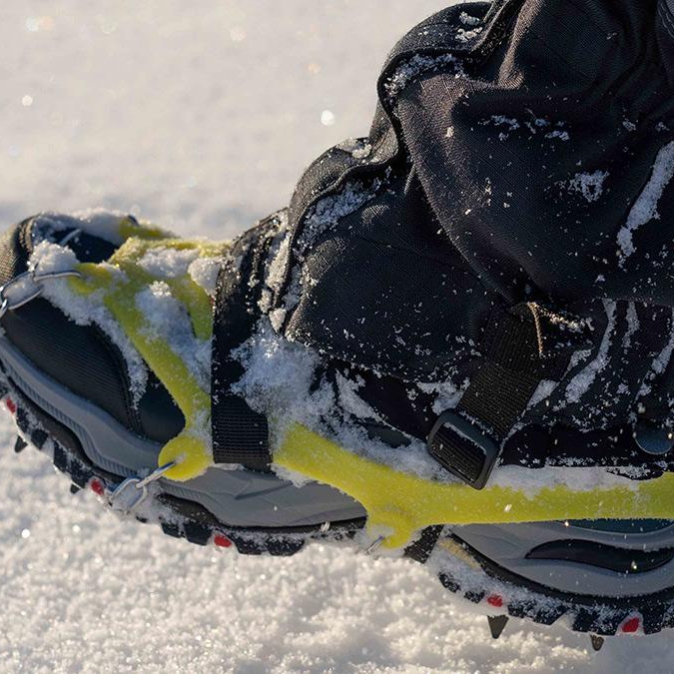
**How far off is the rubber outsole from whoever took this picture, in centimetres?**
The camera is 68.7 centimeters from the rubber outsole.

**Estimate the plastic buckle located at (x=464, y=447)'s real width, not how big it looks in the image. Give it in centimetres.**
Approximately 2.7 centimeters.

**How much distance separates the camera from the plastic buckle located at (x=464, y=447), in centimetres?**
The camera is 64.0 centimeters from the plastic buckle located at (x=464, y=447).

